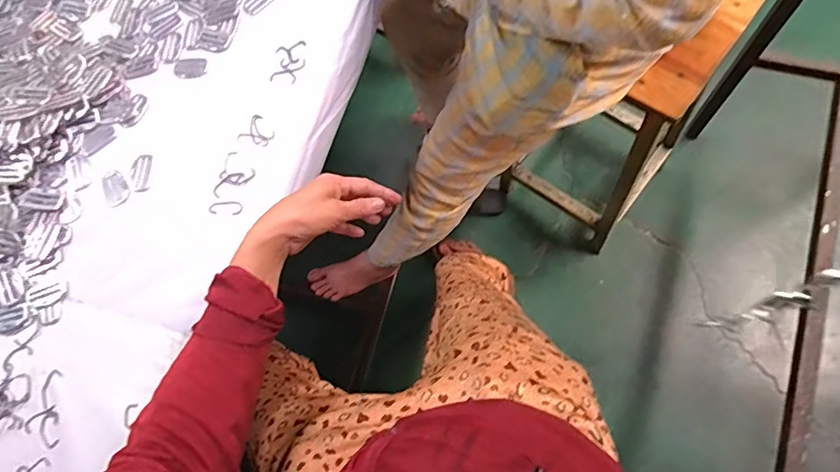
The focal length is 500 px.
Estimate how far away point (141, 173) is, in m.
0.596
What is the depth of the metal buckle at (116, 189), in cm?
59.8
